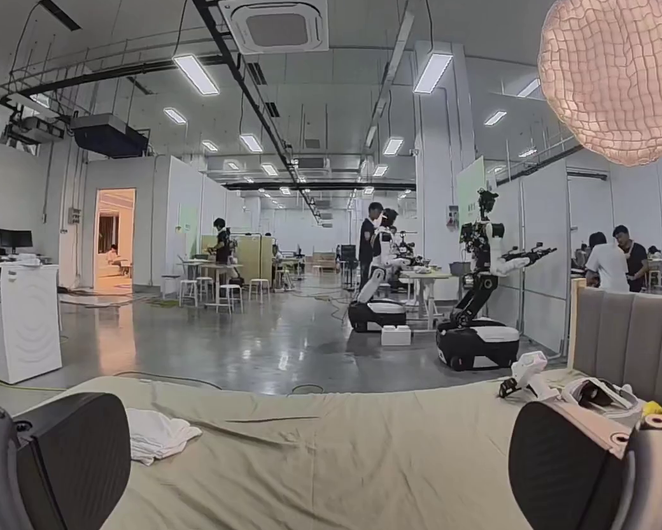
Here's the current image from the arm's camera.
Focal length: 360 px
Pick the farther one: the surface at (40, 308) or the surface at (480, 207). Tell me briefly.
That would be the surface at (480, 207).
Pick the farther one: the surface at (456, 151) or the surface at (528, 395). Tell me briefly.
That would be the surface at (456, 151).
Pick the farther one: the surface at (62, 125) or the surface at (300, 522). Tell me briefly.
That would be the surface at (62, 125).
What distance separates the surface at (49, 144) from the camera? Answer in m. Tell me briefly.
Approximately 5.85 meters.
